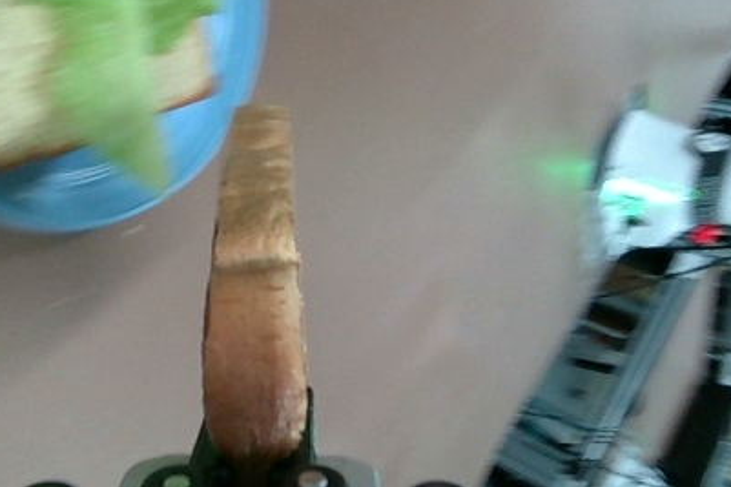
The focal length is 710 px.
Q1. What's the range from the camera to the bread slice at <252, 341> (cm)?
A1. 12.4 cm

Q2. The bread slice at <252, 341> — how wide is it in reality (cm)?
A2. 1.6 cm

